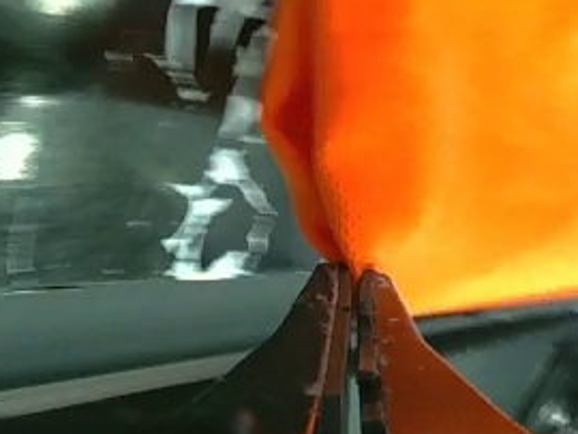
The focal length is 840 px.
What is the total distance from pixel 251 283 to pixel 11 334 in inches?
2.50

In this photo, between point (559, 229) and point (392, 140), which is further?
point (559, 229)

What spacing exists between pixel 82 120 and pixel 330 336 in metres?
0.072

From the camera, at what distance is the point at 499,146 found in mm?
196

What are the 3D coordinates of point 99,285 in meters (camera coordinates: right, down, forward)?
(-0.040, 0.015, 0.184)

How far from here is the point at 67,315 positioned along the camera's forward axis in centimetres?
18.3

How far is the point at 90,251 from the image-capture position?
177mm

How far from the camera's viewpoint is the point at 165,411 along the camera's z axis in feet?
0.287

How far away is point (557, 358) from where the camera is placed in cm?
40.3

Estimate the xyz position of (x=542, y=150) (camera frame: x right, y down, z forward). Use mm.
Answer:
(65, -17, 207)

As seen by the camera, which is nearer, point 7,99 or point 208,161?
point 7,99

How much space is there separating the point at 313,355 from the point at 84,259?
0.278 ft

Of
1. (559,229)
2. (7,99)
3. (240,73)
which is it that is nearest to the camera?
(7,99)

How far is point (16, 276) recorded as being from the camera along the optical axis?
0.168 m

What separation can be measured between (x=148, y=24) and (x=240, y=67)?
26 mm

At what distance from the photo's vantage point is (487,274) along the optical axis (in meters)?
0.190

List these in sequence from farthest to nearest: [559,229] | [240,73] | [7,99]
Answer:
[559,229] → [240,73] → [7,99]

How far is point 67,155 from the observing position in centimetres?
16.1

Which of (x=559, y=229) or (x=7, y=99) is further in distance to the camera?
(x=559, y=229)

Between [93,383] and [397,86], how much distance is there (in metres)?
0.100

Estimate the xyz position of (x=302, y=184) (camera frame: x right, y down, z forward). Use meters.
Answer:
(0.003, -0.006, 0.158)

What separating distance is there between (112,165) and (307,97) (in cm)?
4.2

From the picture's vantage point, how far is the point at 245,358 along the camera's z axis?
0.104m
